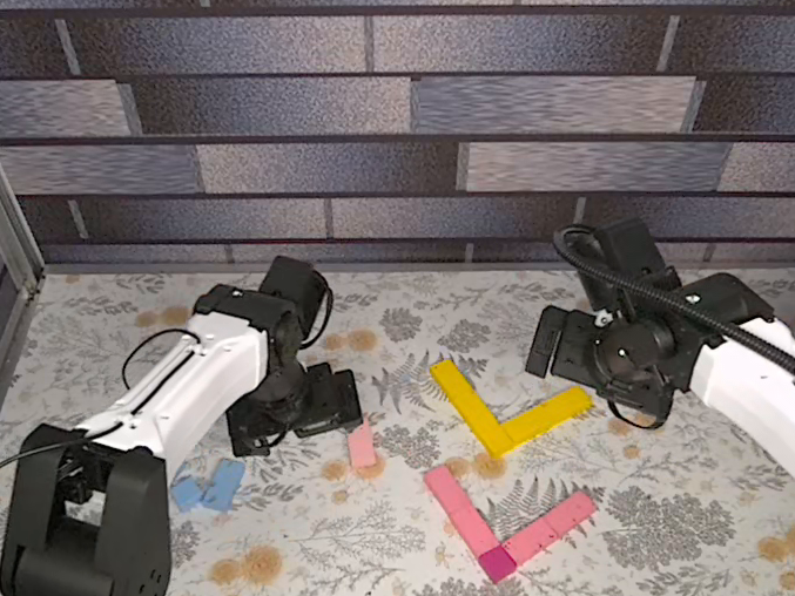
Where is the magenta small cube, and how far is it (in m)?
(498, 562), 0.943 m
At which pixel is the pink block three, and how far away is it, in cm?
(477, 530), 96.8 cm
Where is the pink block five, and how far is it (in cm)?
(440, 481), 101.5 cm
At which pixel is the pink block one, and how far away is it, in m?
(581, 503), 0.988 m
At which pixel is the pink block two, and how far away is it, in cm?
(524, 543), 95.2 cm
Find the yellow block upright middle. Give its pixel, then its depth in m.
(493, 435), 1.053 m
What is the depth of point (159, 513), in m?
0.541
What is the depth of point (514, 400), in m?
1.086
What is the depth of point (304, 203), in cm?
118.6
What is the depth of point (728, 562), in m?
0.951
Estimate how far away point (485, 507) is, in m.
0.993
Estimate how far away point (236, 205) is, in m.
1.193
